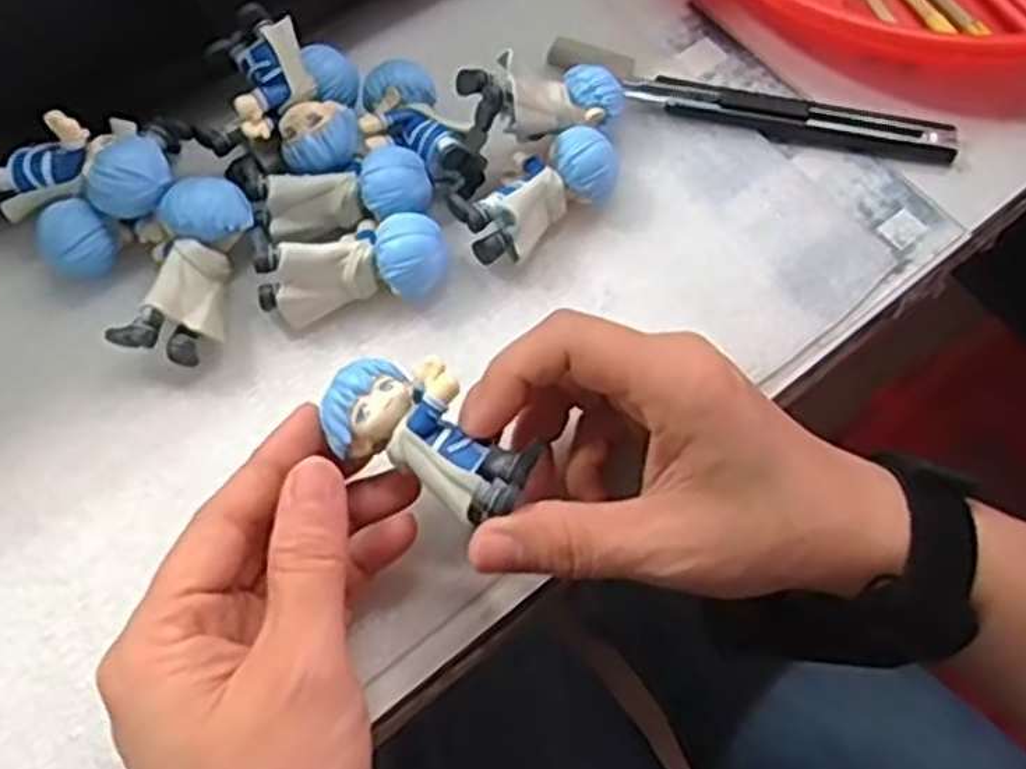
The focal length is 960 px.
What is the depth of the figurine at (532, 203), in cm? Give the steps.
Edges: (470, 244), (618, 155)
Actual size ≈ 6.3 cm
Size in pixels = sqrt((618 - 470)^2 + (244 - 155)^2) = 173 px
Depth = focal length * actual size / size in pixels = 960 * 6.3 / 173 = 35.0 cm
